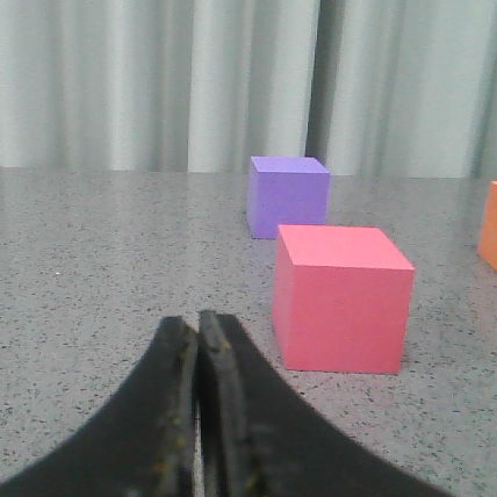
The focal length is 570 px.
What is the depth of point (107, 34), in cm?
65.9
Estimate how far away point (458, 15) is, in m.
0.669
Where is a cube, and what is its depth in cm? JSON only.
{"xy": [343, 278], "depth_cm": 28.3}
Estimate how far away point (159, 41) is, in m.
0.684
